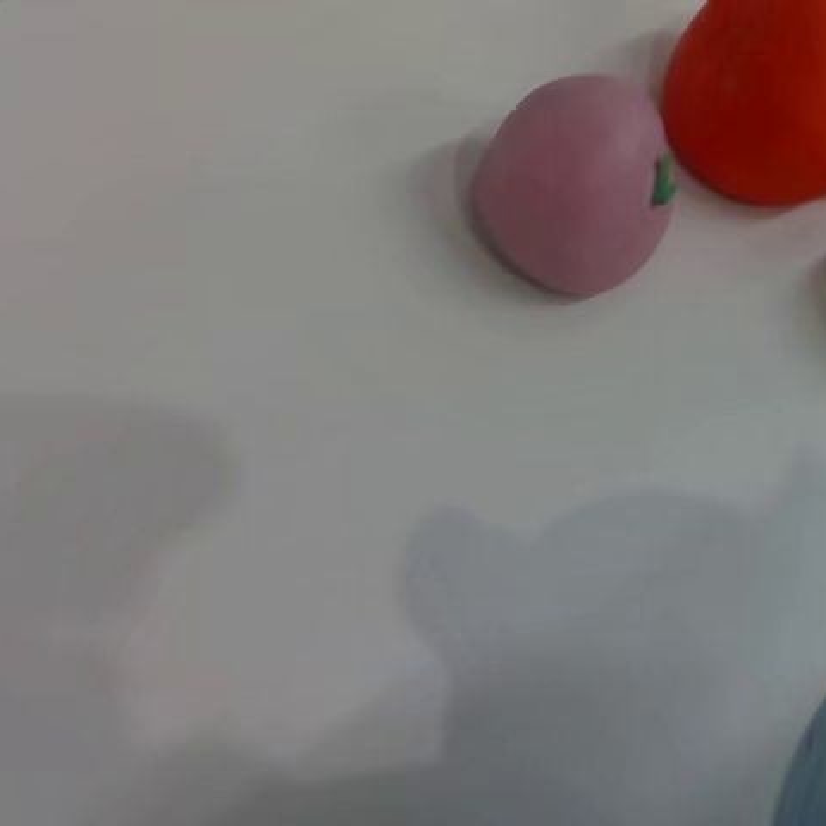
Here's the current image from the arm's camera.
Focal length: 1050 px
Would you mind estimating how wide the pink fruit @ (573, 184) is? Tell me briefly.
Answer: Width-wise, the pink fruit @ (573, 184) comes in at 6.1 cm.
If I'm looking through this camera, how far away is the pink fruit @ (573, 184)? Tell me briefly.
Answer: Measured from the camera, the pink fruit @ (573, 184) is 30.4 cm away.
